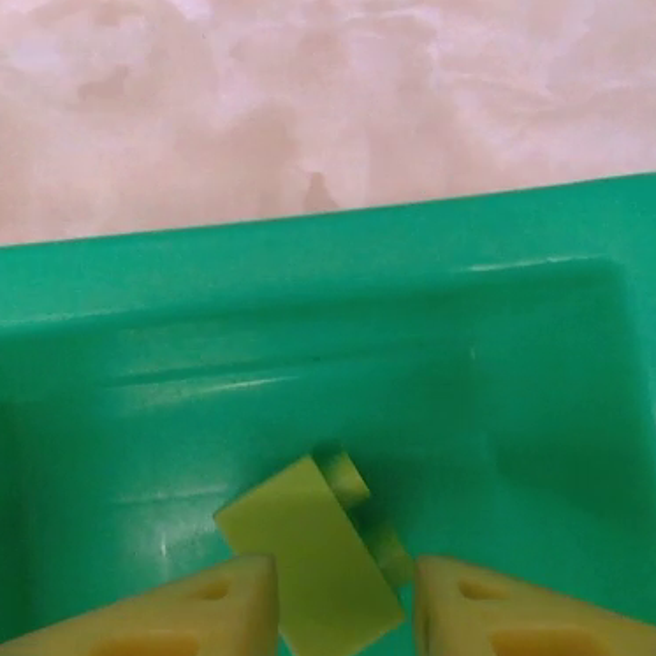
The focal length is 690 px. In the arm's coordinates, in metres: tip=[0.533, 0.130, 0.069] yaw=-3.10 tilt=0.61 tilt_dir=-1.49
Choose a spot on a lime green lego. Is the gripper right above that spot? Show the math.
Lime green lego: at (338, 602)
Where the gripper would land: (348, 563)
Gap right in the image ≈ -0.001 m
Gap up in the image ≈ -0.006 m
Image right, in the arm's axes = (cos(yaw), sin(yaw)) = (cos(-3.10), sin(-3.10)) = (-0.999, -0.042)
Image up, in the arm's axes = (-sin(yaw), cos(yaw)) = (0.042, -0.999)
Move = gap right * image right + gap up * image up = -0.001 * (-0.999, -0.042) + (-0.006) * (0.042, -0.999) = (0.001, 0.006) m
Goal = tip + move = (0.533, 0.130) + (0.001, 0.006) = (0.534, 0.136) m
Length of the move = sqrt(0.001^2 + 0.006^2) = 0.006 m
Lined up (within 0.02 m)? 0.006 < 0.02, so yes
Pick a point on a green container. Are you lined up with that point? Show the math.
Green container: at (18, 430)
Where the gripper would land: (348, 563)
Gap right in the image ≈ -0.069 m
Gap up in the image ≈ 0.023 m
Image right, in the arm's axes = (cos(yaw), sin(yaw)) = (cos(-3.10), sin(-3.10)) = (-0.999, -0.042)
Image up, in the arm's axes = (-sin(yaw), cos(yaw)) = (0.042, -0.999)
Move = gap right * image right + gap up * image up = -0.069 * (-0.999, -0.042) + 0.023 * (0.042, -0.999) = (0.070, -0.020) m
Goal = tip + move = (0.533, 0.130) + (0.070, -0.020) = (0.603, 0.110) m
Length of the move = sqrt(0.070^2 + (-0.020)^2) = 0.073 m
Lined up (within 0.02 m)? 0.073 >= 0.02, so no
